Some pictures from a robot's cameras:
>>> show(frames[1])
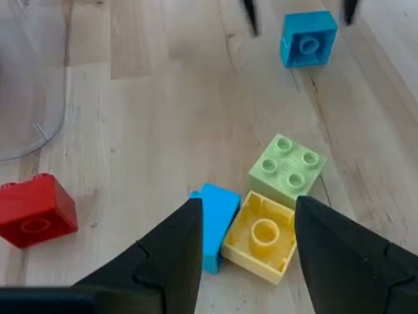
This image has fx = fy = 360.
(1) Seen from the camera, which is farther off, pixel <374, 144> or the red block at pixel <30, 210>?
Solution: pixel <374, 144>
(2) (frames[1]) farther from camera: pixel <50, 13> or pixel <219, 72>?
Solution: pixel <50, 13>
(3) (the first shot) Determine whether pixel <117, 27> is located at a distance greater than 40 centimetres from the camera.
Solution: no
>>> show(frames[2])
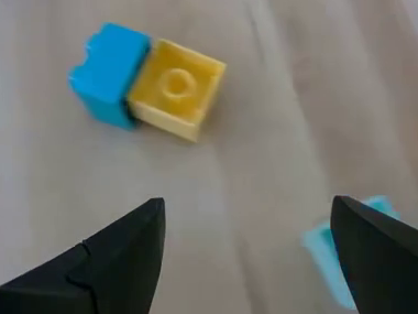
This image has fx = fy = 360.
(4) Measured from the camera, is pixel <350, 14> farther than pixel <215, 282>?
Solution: yes
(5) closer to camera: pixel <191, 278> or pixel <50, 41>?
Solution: pixel <191, 278>
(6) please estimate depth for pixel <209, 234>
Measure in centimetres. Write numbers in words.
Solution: fifteen centimetres
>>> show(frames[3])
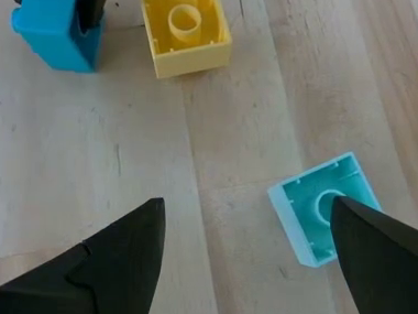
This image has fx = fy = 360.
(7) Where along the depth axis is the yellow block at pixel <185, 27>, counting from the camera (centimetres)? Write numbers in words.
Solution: fifteen centimetres
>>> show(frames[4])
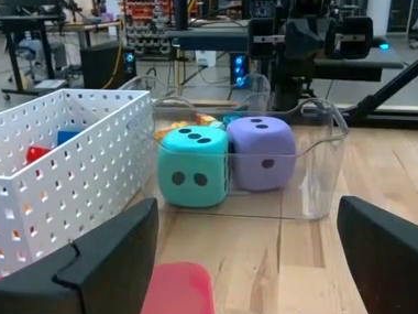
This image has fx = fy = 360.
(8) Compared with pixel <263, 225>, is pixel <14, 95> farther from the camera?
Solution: yes
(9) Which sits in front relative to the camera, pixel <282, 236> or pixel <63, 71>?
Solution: pixel <282, 236>
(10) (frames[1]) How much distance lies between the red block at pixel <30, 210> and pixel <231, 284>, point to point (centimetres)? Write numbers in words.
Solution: ten centimetres
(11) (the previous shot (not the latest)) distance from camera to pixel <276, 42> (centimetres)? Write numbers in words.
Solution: seventeen centimetres
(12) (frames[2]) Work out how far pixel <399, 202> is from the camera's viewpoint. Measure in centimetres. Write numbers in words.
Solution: sixteen centimetres
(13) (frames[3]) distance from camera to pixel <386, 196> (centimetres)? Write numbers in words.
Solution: fifteen centimetres
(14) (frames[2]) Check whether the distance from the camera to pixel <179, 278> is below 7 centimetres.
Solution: no
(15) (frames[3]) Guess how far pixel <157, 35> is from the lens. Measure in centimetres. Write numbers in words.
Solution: fourteen centimetres
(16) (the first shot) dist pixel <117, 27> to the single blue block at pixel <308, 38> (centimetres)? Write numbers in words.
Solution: fifteen centimetres
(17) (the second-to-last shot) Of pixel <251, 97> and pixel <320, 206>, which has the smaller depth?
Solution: pixel <320, 206>
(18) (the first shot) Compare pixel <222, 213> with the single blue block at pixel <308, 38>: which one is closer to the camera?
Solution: pixel <222, 213>
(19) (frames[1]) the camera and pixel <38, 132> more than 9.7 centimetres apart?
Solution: yes
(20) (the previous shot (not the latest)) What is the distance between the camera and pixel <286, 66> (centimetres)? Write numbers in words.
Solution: sixteen centimetres
